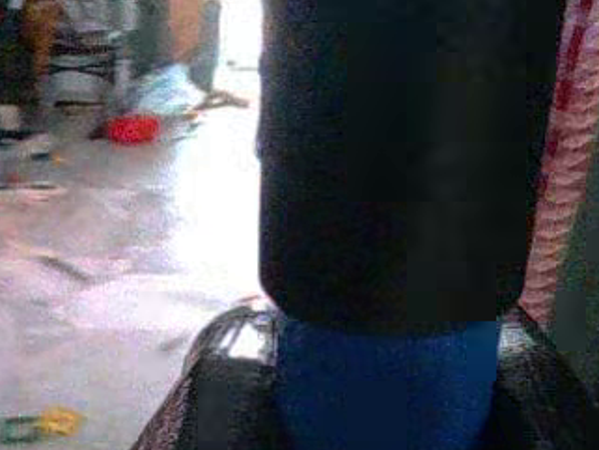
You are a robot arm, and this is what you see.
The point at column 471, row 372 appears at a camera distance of 0.062 m.
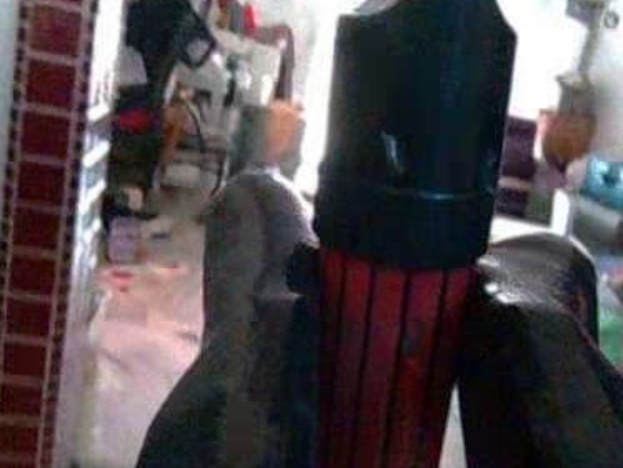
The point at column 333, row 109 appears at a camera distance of 0.077 m.
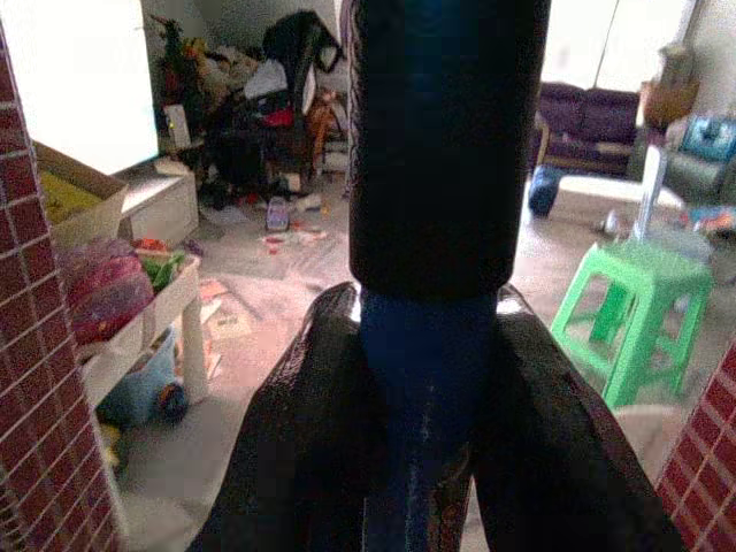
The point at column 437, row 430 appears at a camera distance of 0.072 m.
